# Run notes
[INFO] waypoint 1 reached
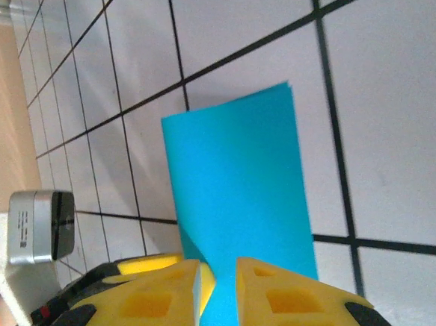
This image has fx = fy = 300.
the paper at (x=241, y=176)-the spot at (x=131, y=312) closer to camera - The spot at (x=131, y=312)
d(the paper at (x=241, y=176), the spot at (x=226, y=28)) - 8.5 cm
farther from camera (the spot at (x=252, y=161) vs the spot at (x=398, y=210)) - The spot at (x=252, y=161)
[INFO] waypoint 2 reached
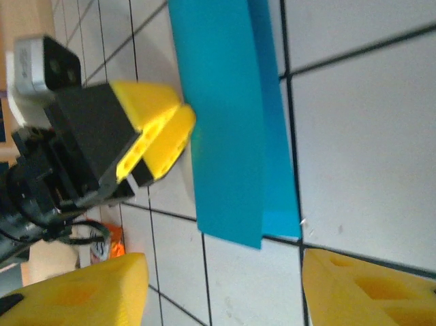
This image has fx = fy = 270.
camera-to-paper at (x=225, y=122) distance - 18.8 cm
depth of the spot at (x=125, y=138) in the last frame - 14.8 cm
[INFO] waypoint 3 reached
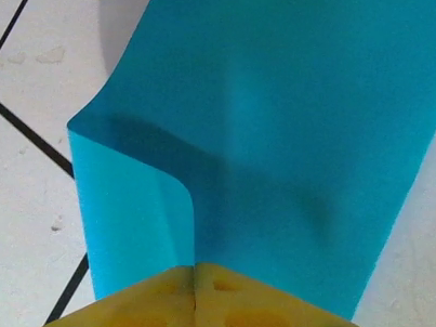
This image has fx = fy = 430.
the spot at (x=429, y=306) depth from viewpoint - 9.3 cm
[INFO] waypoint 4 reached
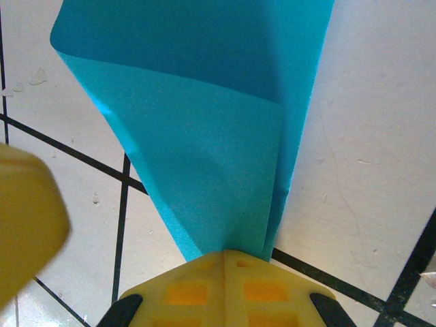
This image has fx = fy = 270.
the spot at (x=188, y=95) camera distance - 8.5 cm
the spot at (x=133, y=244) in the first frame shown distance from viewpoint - 29.6 cm
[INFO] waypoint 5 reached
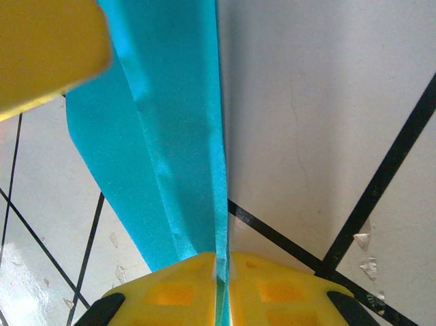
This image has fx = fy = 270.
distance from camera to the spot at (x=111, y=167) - 12.2 cm
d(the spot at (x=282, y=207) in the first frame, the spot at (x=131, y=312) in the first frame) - 10.3 cm
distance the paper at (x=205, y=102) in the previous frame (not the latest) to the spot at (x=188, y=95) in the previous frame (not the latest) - 0.7 cm
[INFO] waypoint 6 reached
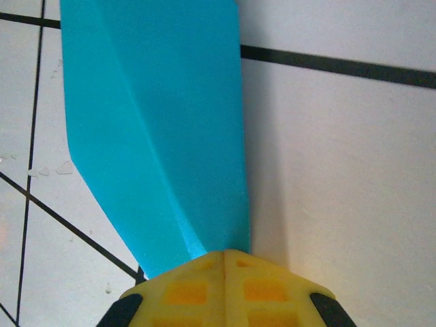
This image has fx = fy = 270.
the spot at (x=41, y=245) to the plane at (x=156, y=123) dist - 13.1 cm
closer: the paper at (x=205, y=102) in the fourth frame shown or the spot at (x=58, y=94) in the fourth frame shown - The paper at (x=205, y=102) in the fourth frame shown
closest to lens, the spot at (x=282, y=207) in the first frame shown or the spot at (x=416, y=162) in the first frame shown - The spot at (x=416, y=162) in the first frame shown
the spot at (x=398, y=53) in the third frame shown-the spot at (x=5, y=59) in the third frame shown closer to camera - The spot at (x=398, y=53) in the third frame shown
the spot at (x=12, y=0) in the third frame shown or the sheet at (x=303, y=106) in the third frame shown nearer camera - The sheet at (x=303, y=106) in the third frame shown
